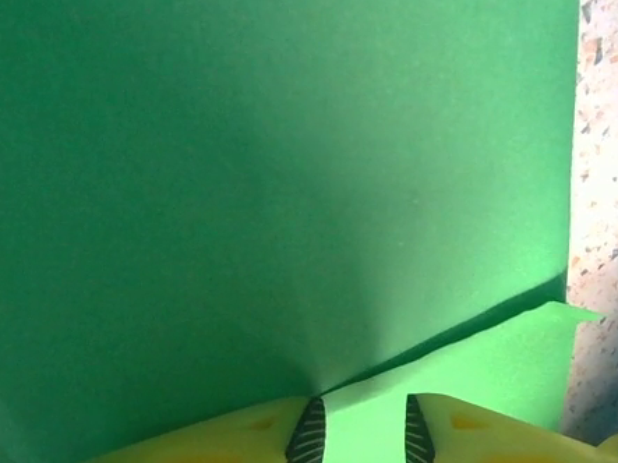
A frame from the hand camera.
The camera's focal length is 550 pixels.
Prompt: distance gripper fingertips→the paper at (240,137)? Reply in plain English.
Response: The gap between the jaw tips and the paper at (240,137) is about 5.3 cm.

